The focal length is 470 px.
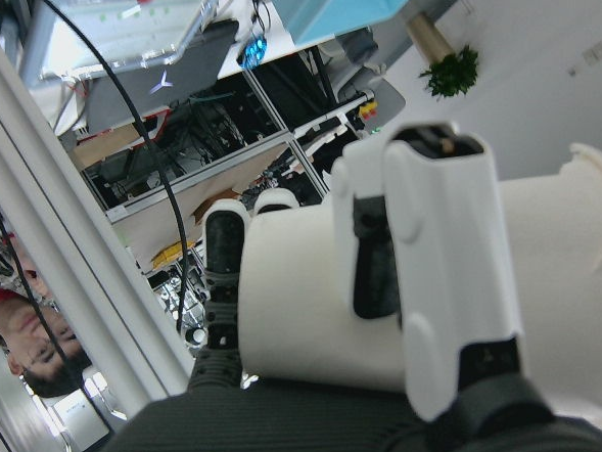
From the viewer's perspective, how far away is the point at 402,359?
0.135 m

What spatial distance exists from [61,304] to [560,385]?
0.350m

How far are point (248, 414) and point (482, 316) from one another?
1.97 inches

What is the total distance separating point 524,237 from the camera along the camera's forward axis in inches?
4.49

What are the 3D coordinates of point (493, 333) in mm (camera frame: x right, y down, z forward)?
(34, 19, 83)

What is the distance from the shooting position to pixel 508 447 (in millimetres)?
73

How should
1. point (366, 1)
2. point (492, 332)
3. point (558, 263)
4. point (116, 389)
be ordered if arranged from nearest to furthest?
point (492, 332)
point (558, 263)
point (116, 389)
point (366, 1)

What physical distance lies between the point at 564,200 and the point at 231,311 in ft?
0.344

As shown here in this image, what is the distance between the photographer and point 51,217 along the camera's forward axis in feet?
1.214

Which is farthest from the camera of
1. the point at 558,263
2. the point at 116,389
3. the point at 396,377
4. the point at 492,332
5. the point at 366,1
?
the point at 366,1

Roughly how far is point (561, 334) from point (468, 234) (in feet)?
0.149

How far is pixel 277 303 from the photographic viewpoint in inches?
5.49

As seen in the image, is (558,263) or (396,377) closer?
(558,263)

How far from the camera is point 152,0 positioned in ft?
2.203

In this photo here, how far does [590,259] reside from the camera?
11.0cm

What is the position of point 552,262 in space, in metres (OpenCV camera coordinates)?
(0.059, 0.009, 0.111)

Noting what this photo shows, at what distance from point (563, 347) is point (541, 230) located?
0.027 m

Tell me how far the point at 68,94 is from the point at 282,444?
949mm

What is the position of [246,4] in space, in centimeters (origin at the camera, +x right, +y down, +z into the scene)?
(-11.7, -47.9, 102.2)

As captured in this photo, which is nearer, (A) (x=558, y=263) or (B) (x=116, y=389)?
(A) (x=558, y=263)

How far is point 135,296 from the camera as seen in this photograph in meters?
0.387

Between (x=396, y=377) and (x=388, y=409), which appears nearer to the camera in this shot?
(x=388, y=409)

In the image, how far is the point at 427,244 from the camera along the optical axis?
0.289 feet
